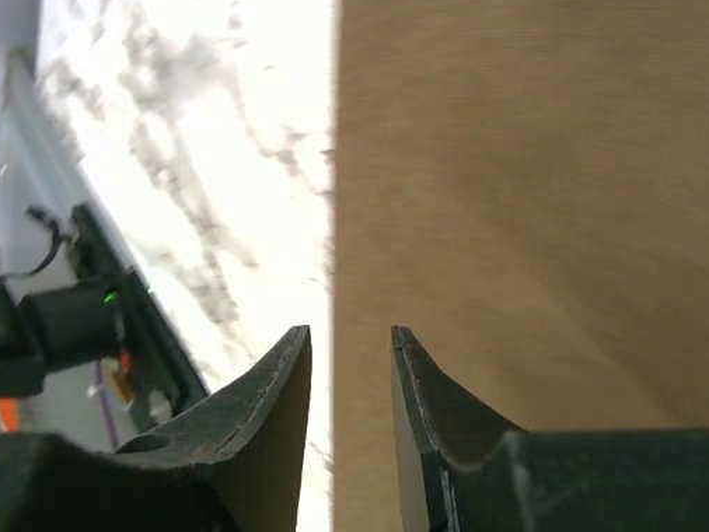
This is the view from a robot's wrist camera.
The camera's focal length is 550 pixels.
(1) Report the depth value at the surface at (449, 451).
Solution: About 6.8 cm.
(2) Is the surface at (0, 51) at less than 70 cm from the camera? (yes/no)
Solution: Yes.
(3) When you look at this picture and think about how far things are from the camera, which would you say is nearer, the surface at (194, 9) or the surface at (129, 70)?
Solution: That would be the surface at (194, 9).
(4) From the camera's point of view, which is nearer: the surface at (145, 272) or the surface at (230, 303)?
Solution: That would be the surface at (230, 303).
